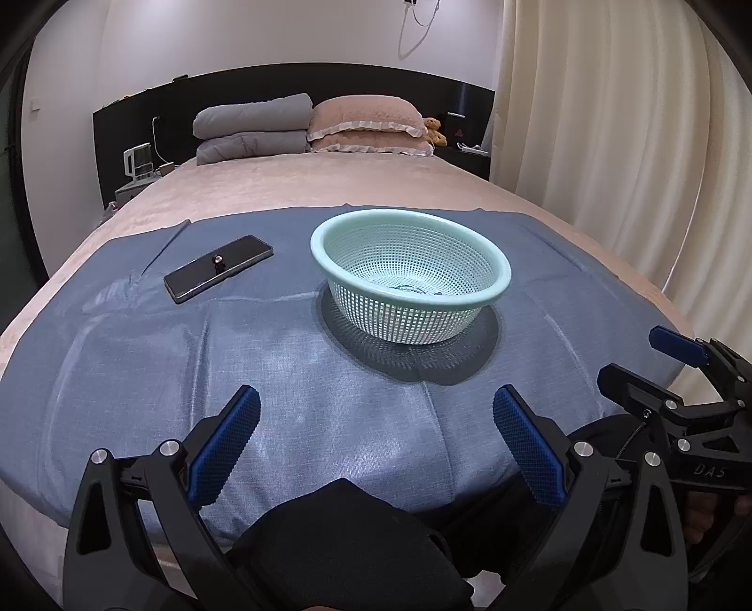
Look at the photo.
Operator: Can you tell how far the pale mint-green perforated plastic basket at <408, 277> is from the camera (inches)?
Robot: That's 14.8 in.
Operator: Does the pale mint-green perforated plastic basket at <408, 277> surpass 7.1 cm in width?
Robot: yes
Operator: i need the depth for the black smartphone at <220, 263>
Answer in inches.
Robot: Around 14.2 in.
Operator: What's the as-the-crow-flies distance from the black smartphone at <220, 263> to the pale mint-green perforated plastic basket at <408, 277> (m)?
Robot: Roughly 0.260 m.
